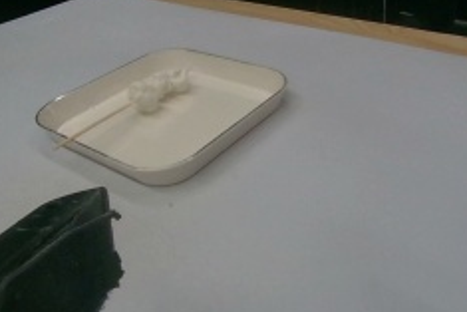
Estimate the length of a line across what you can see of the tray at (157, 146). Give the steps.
Actual size ≈ 15.5 cm
Edges: (85, 155), (266, 68)
Size in pixels = √((266 - 85)² + (155 - 68)²) = 201 px
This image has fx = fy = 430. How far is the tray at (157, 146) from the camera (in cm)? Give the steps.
Distance = focal length · actual size / size in pixels = 430 · 15.5 / 201 = 33.2 cm
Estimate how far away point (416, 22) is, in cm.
184.3
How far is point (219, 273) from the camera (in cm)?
21.4
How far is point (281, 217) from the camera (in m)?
0.242
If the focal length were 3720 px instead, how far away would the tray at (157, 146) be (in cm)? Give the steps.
Distance = focal length · actual size / size in pixels = 3720 · 15.5 / 201 = 286.9 cm
